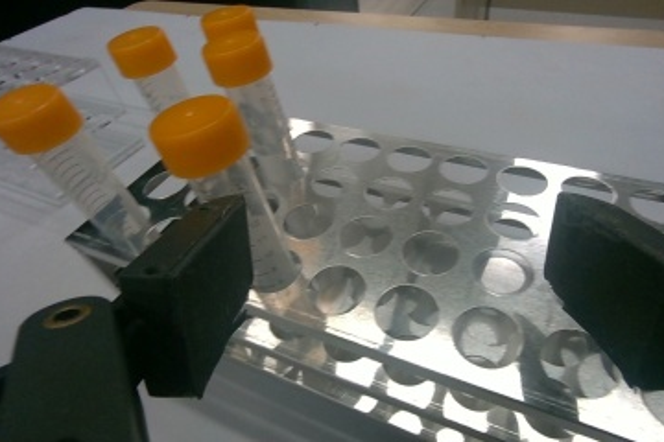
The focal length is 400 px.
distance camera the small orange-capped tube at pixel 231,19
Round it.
Approx. 6in.
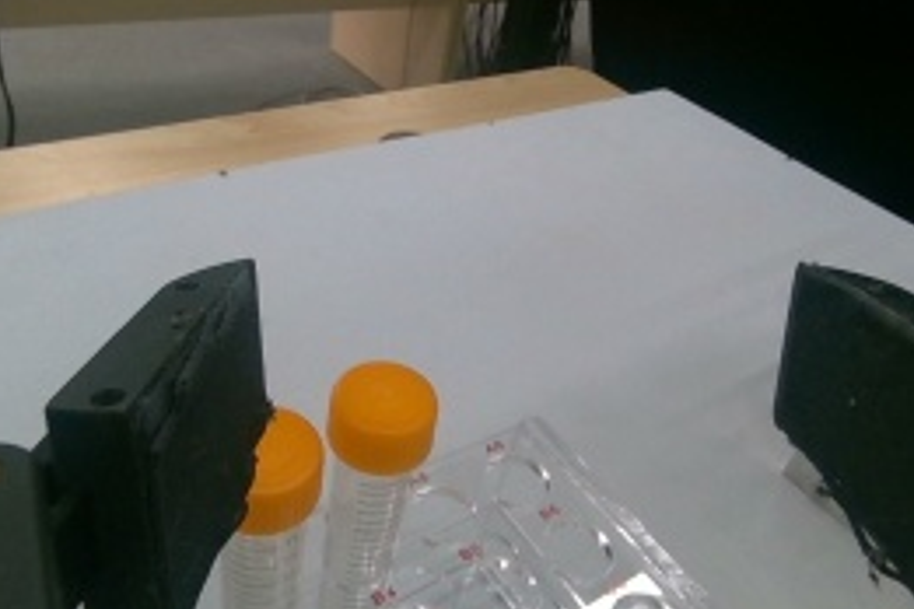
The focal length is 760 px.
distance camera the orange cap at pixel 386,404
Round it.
Approx. 6in.
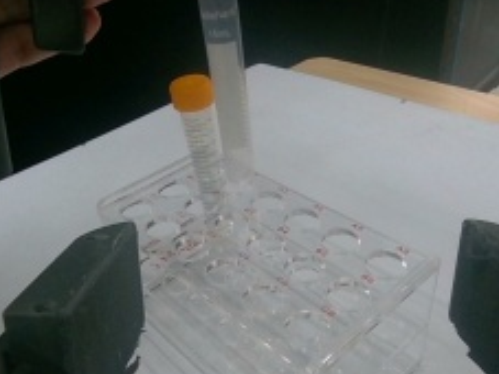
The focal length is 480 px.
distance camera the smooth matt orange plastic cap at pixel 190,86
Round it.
Approx. 9in.
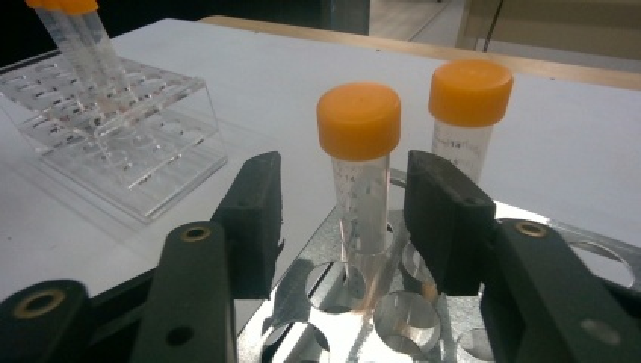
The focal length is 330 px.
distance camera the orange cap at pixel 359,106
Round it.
Approx. 3in.
